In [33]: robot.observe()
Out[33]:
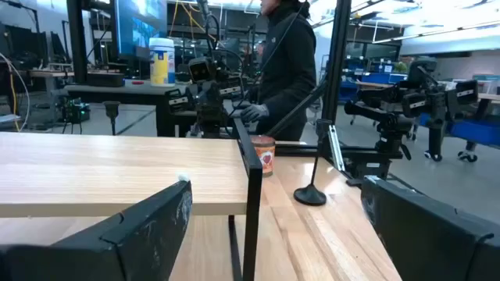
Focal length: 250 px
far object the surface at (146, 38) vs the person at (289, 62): The surface at (146, 38).
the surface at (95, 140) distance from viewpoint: 13.5 inches.
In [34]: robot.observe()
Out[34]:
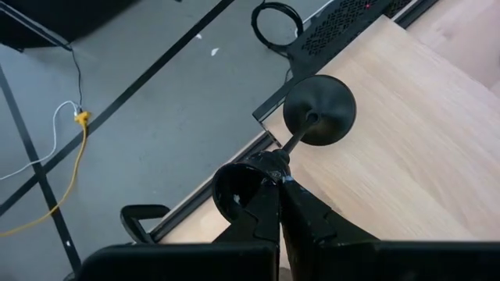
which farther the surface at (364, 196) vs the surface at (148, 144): The surface at (148, 144).
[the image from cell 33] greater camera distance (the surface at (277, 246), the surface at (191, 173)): The surface at (277, 246).
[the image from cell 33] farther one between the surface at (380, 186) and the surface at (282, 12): The surface at (282, 12).
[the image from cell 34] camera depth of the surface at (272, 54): 58.0 inches.
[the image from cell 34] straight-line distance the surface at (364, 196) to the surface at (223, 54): 57.7 inches.
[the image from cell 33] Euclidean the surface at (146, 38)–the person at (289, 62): 28.8 inches.
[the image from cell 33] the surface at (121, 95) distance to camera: 40.6 inches.
